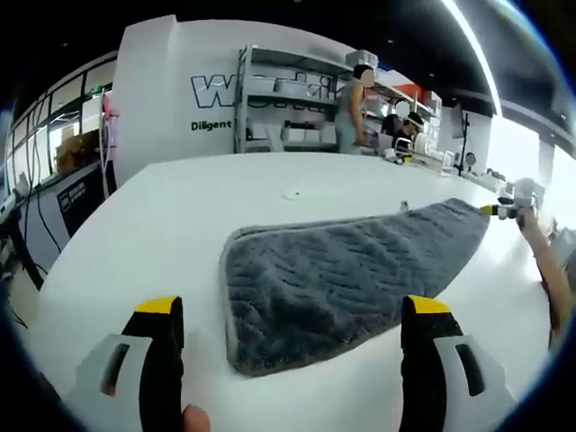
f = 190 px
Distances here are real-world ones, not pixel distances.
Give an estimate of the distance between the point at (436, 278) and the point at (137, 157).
Approximately 2738 mm.

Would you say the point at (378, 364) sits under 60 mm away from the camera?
No

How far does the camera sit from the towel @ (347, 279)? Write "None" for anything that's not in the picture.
Around 169 mm.

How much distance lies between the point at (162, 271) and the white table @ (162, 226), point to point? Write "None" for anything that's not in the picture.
Estimated: 108 mm.

